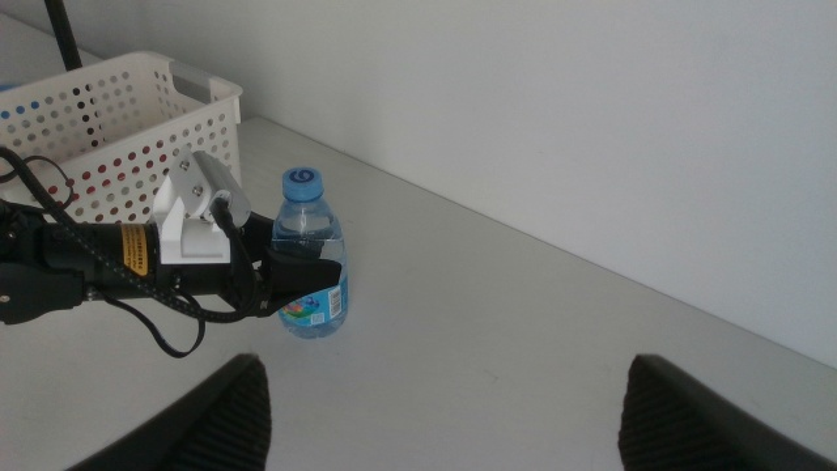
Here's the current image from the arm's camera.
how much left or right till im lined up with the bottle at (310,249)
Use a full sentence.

Lining my fingers up with the bottle at (310,249) takes a sideways move of 9.8 cm left.

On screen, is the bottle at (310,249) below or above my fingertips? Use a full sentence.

In the frame, the bottle at (310,249) is above the fingertips.

